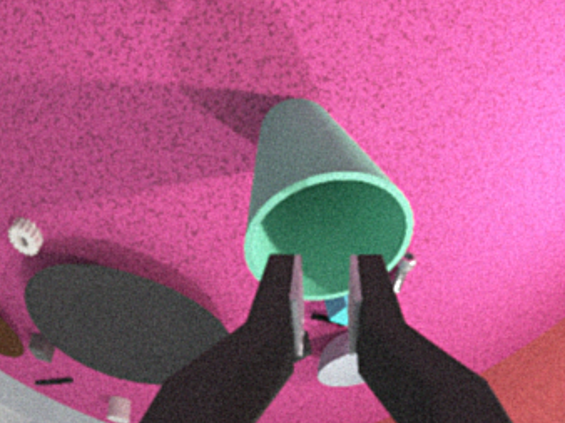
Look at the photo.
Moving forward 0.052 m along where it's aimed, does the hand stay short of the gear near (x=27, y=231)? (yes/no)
yes

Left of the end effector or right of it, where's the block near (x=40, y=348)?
Left, judging by the image.

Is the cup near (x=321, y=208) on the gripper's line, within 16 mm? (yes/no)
no

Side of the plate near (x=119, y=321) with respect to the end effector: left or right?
Left!

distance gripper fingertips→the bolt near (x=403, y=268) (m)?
The bolt near (x=403, y=268) is 0.23 m away.

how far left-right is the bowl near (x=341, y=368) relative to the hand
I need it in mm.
17 mm to the right, more or less.

